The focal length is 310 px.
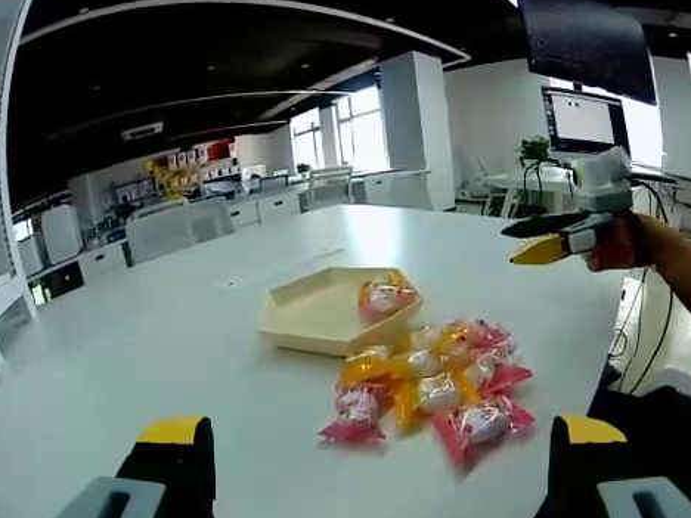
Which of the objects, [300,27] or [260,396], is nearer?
[260,396]

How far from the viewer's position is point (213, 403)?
0.874 feet

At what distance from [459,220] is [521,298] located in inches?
19.70

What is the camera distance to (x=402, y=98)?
391.8 cm

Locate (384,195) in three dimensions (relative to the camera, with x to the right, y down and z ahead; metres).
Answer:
(0.427, -0.707, 3.392)

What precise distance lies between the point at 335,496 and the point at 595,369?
0.254 m

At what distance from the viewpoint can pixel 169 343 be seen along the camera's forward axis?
397 millimetres

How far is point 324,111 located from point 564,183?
503.3 centimetres

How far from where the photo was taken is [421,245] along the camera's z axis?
2.166 ft

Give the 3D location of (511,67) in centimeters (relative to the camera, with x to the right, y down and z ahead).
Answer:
(242.9, -298.1, 358.1)

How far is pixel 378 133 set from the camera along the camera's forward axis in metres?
5.246

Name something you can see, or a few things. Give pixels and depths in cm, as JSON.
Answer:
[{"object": "shallow hexagonal tray-like bowl", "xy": [328, 307], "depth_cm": 43.3}, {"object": "white counter", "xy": [195, 351], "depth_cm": 36.7}]

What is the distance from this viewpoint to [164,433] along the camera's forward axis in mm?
75

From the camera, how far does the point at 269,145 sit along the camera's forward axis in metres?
6.210

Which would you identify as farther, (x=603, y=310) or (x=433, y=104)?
(x=433, y=104)

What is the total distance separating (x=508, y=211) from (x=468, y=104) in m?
3.214

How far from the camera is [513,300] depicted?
0.372m
